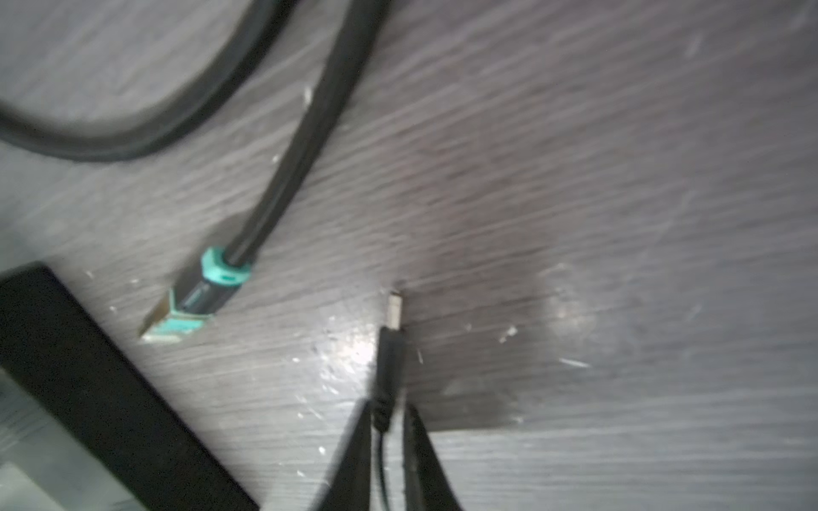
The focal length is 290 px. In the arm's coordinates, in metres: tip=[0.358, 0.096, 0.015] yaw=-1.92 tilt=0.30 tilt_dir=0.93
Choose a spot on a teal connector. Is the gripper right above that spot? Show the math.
Teal connector: pixel (190, 300)
Going straight down, the gripper lands at: (391, 414)
Offset right in the image ≈ -0.055 m
Offset up in the image ≈ 0.042 m
Image right, in the arm's axes = (cos(yaw), sin(yaw)) = (cos(-1.92), sin(-1.92)) = (-0.342, -0.940)
Image up, in the arm's axes = (-sin(yaw), cos(yaw)) = (0.940, -0.342)
Move = offset right * image right + offset up * image up = -0.055 * (-0.342, -0.940) + 0.042 * (0.940, -0.342) = (0.058, 0.037) m
Goal = tip + move = (0.358, 0.096) + (0.058, 0.037) = (0.416, 0.133) m
Distance to move = sqrt(0.058^2 + 0.037^2) = 0.069 m
Lined up (within 0.02 m)? 0.069 >= 0.02, so no
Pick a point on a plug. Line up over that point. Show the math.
Plug: pixel (392, 349)
Going straight down, the gripper lands at: (391, 414)
Offset right in the image ≈ 0.003 m
Offset up in the image ≈ 0.031 m
Image right, in the arm's axes = (cos(yaw), sin(yaw)) = (cos(-1.92), sin(-1.92)) = (-0.342, -0.940)
Image up, in the arm's axes = (-sin(yaw), cos(yaw)) = (0.940, -0.342)
Move = offset right * image right + offset up * image up = 0.003 * (-0.342, -0.940) + 0.031 * (0.940, -0.342) = (0.028, -0.013) m
Goal = tip + move = (0.358, 0.096) + (0.028, -0.013) = (0.386, 0.083) m
Distance to move = sqrt(0.028^2 + (-0.013)^2) = 0.031 m
Already lined up (within 0.02 m)? 0.031 >= 0.02, so no
